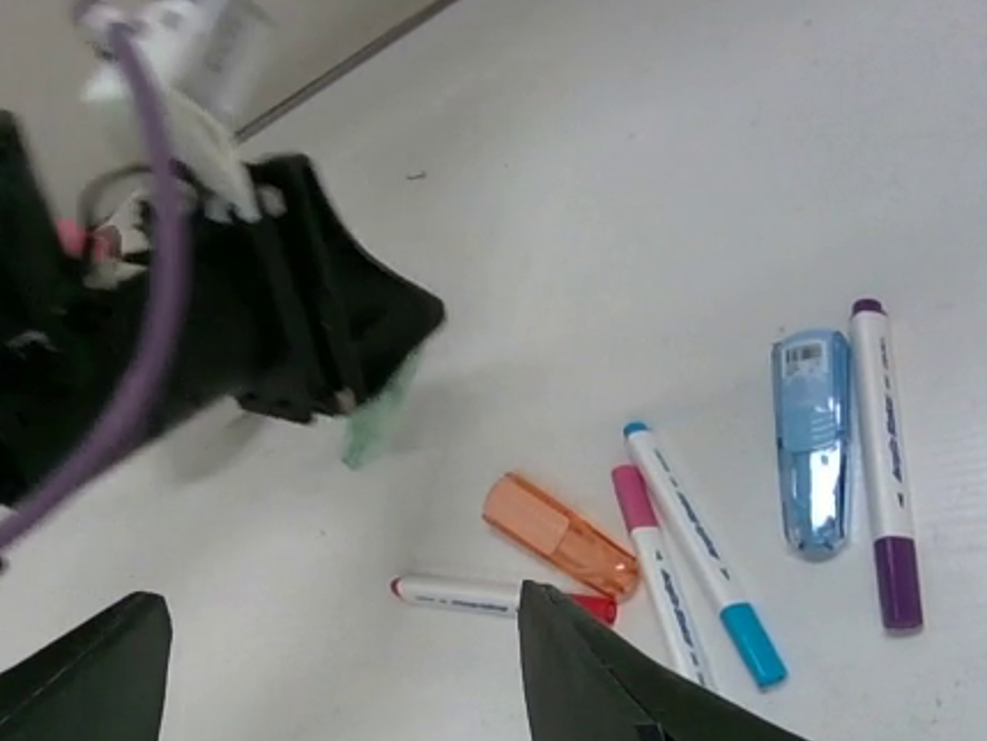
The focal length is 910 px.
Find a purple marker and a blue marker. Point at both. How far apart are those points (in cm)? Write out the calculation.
Purple marker: at (873, 362), depth ≈ 32.8 cm
Blue marker: at (684, 523), depth ≈ 36.6 cm
Offset in the image plane ≈ 8.2 cm
Depth offset = 36.6 − 32.8 = 3.8 cm
Distance = √(offset in the image plane² + depth offset²) = √(8.2² + 3.8²) = 9.0 cm
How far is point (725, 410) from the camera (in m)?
0.37
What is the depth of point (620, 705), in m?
0.09
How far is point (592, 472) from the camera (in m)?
0.41
